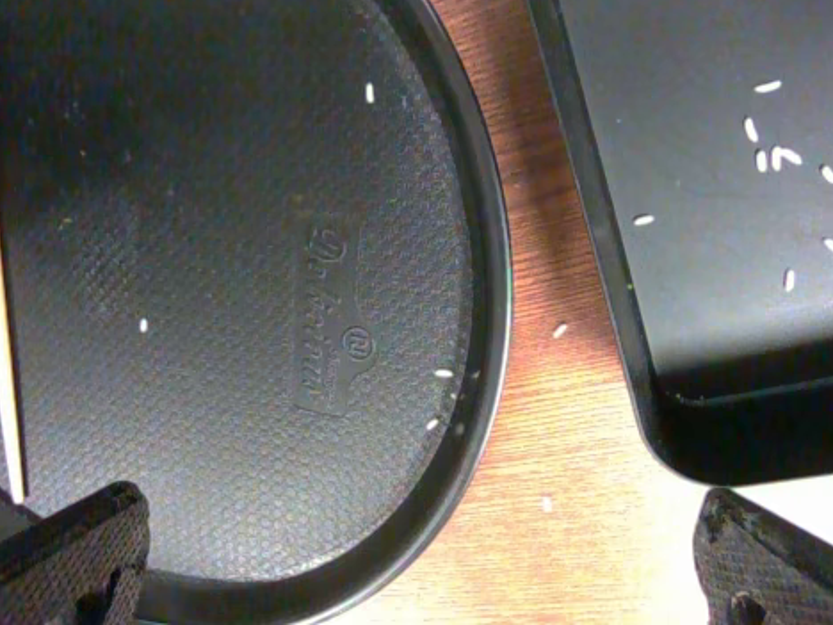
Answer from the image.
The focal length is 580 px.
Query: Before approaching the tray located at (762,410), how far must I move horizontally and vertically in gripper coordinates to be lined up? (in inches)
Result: You'd move 4.7 in to the right and 1.8 in down.
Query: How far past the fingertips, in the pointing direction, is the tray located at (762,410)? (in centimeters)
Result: That'd be 9.4 cm.
